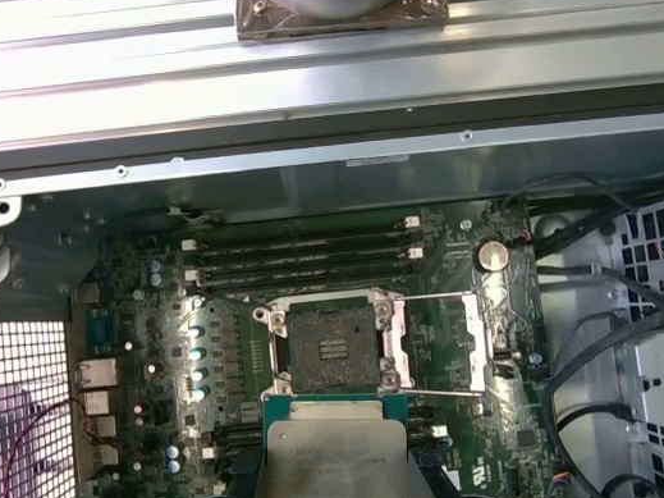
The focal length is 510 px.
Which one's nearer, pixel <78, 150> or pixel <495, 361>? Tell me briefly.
Pixel <78, 150>, by the look of it.
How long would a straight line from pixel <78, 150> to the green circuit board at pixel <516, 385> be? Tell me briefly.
I get 29.6 centimetres.
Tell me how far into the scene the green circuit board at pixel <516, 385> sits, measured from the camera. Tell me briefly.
Close to 34.1 centimetres.
